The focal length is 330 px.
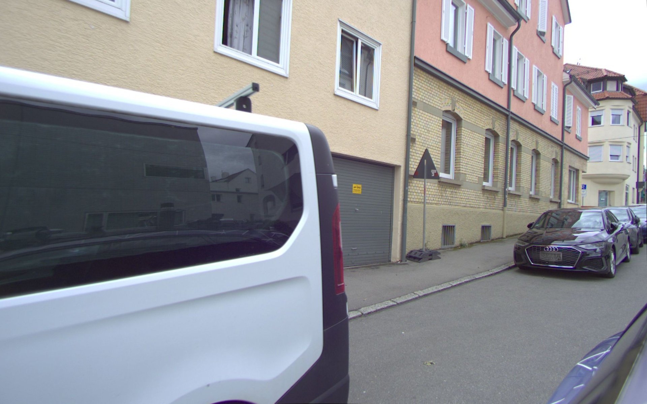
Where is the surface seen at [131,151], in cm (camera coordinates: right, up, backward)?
(-67, 16, -119)

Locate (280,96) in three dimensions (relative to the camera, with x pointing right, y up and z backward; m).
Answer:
(-0.18, 0.47, -1.59)

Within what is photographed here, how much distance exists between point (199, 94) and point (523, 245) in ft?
26.8

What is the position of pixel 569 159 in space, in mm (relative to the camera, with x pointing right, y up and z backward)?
(13524, 2040, -18060)

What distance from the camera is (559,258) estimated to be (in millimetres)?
6932

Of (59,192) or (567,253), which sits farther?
(567,253)

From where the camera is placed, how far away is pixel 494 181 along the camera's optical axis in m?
12.5

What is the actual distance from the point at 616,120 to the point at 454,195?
115ft

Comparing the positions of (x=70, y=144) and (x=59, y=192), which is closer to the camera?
(x=59, y=192)

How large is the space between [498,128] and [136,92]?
13.2m

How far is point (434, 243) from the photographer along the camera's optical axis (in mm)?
9442

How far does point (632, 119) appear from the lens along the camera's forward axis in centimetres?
2958

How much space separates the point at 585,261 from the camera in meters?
6.66

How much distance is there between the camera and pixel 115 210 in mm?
1111

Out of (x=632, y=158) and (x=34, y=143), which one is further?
(x=632, y=158)

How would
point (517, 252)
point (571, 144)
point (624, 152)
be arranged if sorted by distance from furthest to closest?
point (624, 152), point (571, 144), point (517, 252)

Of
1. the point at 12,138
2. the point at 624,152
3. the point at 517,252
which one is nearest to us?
the point at 12,138

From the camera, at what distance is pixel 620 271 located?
7.25m

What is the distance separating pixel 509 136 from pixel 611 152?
2442cm

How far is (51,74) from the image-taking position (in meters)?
1.07

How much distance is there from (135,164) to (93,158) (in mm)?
123

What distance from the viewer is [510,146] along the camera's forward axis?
1426 centimetres

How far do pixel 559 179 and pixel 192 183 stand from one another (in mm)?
20486
